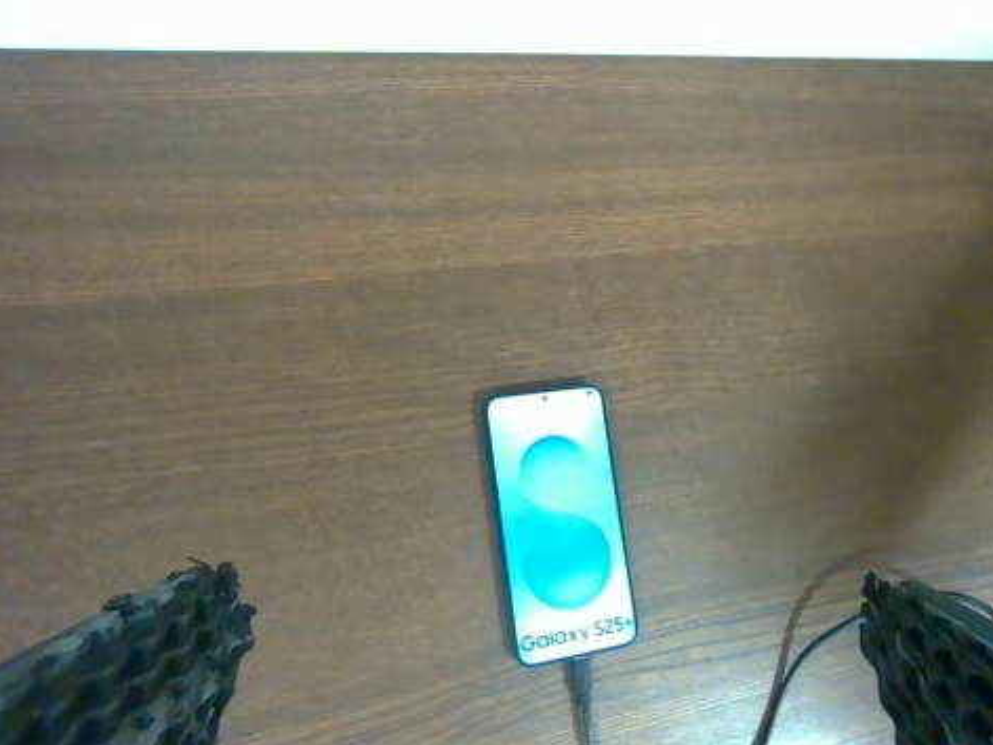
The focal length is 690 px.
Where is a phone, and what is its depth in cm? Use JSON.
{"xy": [552, 461], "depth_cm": 41.4}
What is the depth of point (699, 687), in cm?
42.5
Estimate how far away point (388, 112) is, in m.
0.43
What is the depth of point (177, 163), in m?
0.40
